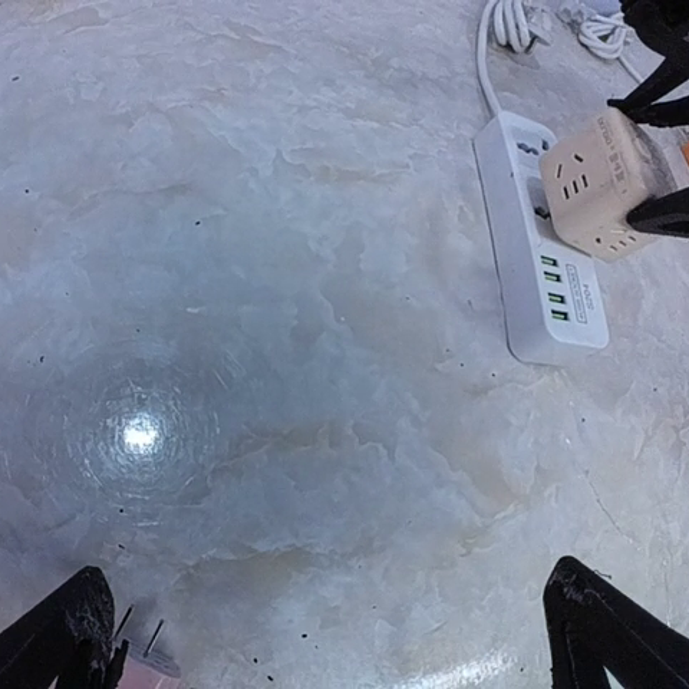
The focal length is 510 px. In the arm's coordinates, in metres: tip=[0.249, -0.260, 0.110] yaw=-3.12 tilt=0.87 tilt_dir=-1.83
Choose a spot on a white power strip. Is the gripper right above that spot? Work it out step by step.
White power strip: at (547, 280)
Spot straight below the gripper: (247, 565)
Gap right in the picture ≈ 0.145 m
Gap up in the picture ≈ 0.129 m
Picture right, in the arm's axes = (cos(yaw), sin(yaw)) = (cos(-3.12), sin(-3.12)) = (-1.000, -0.022)
Picture up, in the arm's axes = (-sin(yaw), cos(yaw)) = (0.022, -1.000)
Move = gap right × picture right + gap up × picture up = 0.145 × (-1.000, -0.022) + 0.129 × (0.022, -1.000) = (-0.142, -0.132) m
Target = tip + move = (0.249, -0.260) + (-0.142, -0.132) = (0.107, -0.392) m
Distance to move = √((-0.142)² + (-0.132)²) = 0.194 m
Lined up (within 0.02 m)? 0.194 ≥ 0.02, so no
